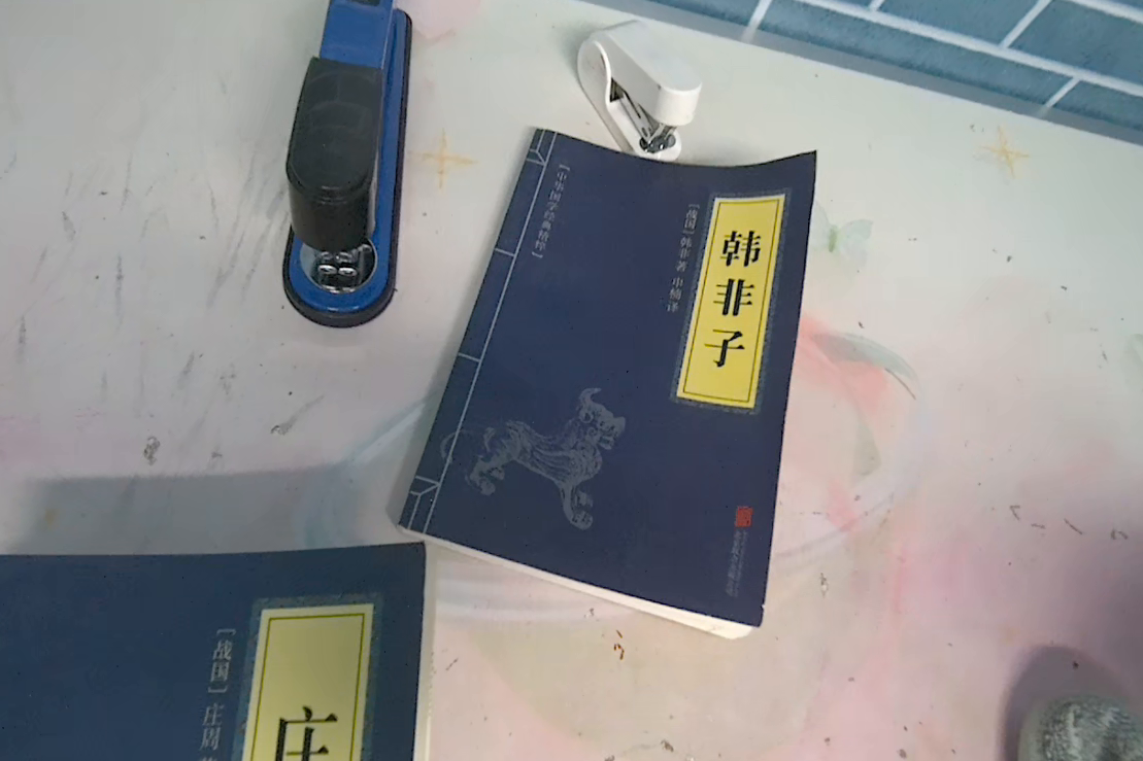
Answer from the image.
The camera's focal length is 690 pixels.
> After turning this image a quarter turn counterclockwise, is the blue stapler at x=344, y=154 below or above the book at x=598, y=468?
below
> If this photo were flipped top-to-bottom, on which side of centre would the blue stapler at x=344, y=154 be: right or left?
left
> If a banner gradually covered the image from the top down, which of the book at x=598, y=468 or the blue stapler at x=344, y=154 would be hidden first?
the blue stapler
